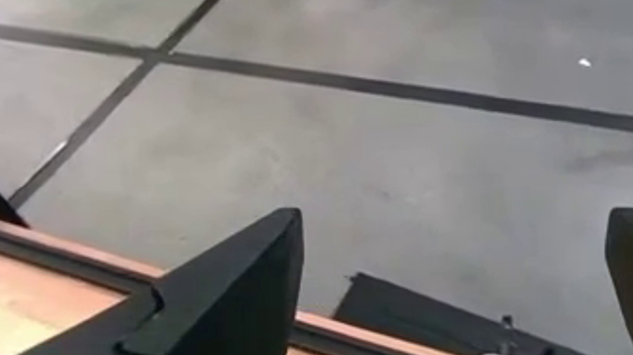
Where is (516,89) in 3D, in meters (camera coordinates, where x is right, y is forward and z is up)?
(0.676, 1.987, 0.296)

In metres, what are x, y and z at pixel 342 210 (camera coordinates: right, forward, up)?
(0.082, 1.796, -0.093)

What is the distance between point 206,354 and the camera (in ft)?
0.235

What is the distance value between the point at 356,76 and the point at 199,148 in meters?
0.596

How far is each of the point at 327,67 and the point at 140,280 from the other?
1.690 m

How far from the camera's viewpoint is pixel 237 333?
8.0 cm

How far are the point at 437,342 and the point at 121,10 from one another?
2.371 m

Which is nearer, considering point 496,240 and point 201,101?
point 496,240

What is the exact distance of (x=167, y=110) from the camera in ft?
7.463

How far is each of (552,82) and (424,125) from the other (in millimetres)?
472

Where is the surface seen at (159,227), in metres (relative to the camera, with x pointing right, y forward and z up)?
(-0.450, 1.896, -0.142)

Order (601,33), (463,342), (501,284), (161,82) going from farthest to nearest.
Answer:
1. (161,82)
2. (601,33)
3. (501,284)
4. (463,342)

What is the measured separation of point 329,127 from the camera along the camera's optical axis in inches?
80.61

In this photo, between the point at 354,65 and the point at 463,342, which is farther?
the point at 354,65

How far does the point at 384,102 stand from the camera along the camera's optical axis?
207.5 cm

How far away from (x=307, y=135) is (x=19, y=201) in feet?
3.034

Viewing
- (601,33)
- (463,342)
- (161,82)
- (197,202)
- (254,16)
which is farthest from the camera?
(254,16)

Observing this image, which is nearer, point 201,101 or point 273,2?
point 201,101

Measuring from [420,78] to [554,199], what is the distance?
690 millimetres

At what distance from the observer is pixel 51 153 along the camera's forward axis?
2.219 meters

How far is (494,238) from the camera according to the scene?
162.0cm

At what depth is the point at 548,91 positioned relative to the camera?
1949mm

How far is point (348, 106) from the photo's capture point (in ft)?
6.874
